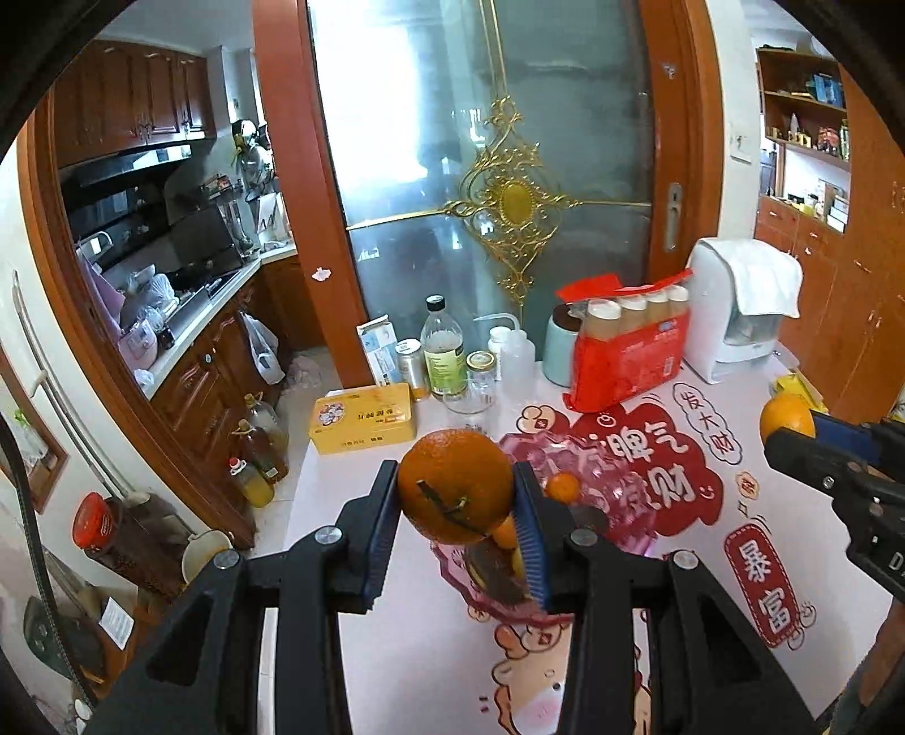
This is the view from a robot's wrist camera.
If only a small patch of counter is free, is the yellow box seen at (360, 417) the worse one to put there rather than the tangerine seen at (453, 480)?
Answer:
yes
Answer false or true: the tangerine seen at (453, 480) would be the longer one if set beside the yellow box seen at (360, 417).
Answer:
false
